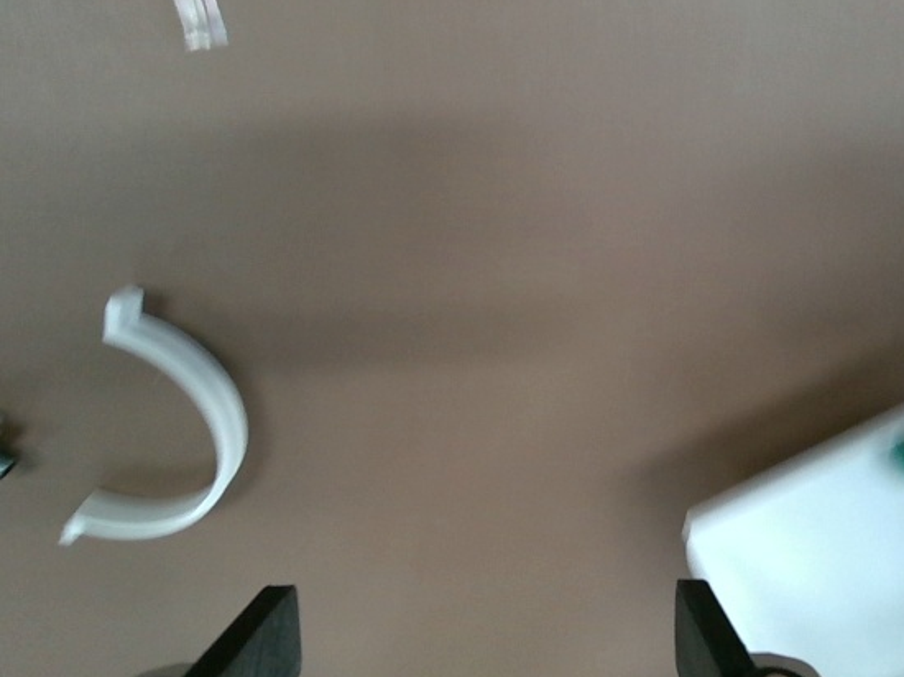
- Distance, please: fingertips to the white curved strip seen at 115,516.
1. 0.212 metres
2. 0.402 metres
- 2
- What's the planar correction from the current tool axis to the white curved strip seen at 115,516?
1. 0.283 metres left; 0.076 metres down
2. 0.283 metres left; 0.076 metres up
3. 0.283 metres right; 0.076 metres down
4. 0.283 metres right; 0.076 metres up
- 1
